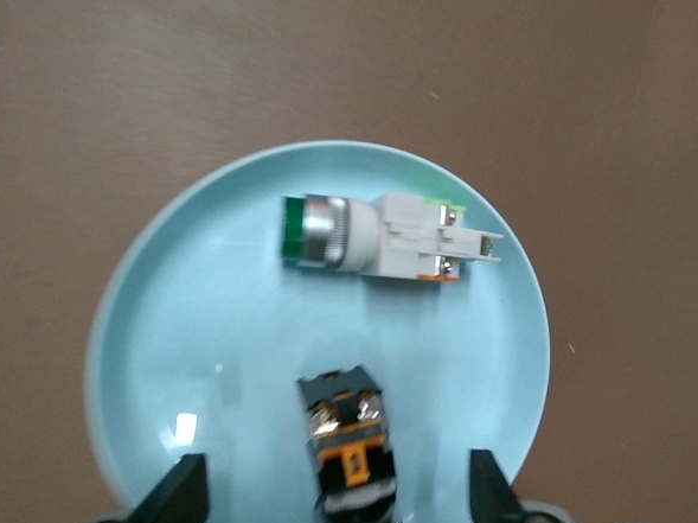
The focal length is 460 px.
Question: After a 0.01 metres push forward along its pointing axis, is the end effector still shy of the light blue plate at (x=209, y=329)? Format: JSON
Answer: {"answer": true}

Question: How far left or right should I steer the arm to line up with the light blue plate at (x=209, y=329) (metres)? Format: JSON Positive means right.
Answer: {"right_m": -0.053}

